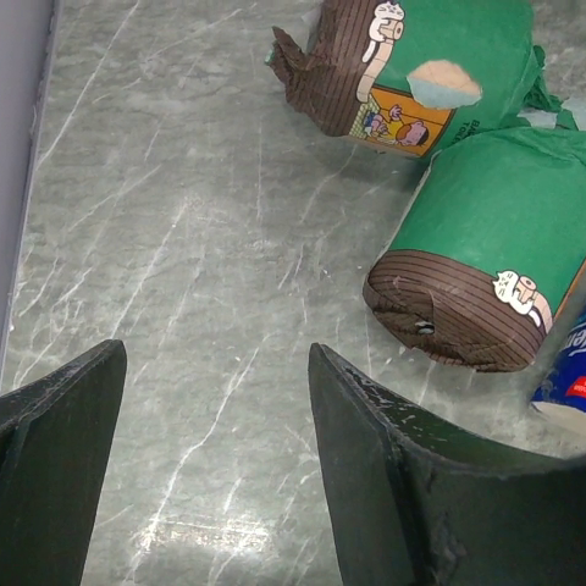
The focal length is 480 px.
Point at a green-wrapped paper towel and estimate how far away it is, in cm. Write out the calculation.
Location: (510, 213)
Endpoints: (431, 356), (557, 130)
Size in the image = sqrt((557 - 431)^2 + (356 - 130)^2) = 259 px
Physical size ≈ 15.7 cm
Depth = focal length * physical size / size in the image = 480 * 15.7 / 259 = 29.1 cm
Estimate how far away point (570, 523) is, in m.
0.040
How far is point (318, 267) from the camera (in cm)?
37.5
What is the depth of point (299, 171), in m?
0.385
